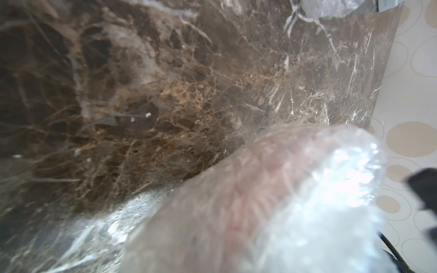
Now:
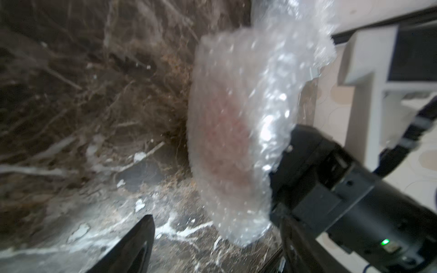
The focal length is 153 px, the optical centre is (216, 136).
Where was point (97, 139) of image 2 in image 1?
[115, 216]
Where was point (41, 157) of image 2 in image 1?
[69, 253]
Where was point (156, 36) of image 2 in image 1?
[147, 67]
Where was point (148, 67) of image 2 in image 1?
[147, 114]
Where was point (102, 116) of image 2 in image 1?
[112, 194]
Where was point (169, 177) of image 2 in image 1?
hidden
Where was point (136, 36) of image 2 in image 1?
[121, 83]
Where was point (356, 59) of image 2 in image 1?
moved
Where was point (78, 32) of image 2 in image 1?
[47, 120]
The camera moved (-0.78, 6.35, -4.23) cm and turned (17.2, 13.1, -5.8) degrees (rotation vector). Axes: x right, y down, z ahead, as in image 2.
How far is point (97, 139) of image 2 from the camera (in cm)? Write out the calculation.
Match in image 1: (115, 216)
Lens distortion: small, but non-square pixels can throw off triangulation
Depth by eye: about 10.6 cm
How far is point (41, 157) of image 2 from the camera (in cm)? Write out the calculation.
Match in image 1: (69, 253)
Lens distortion: small, but non-square pixels can throw off triangulation
Depth by eye: about 8.8 cm
